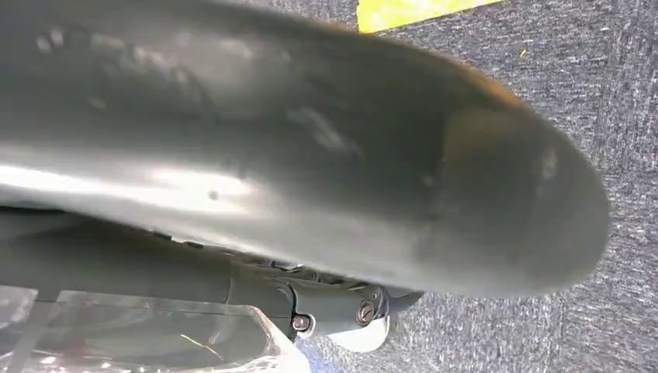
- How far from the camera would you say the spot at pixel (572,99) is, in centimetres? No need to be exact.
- 37 cm
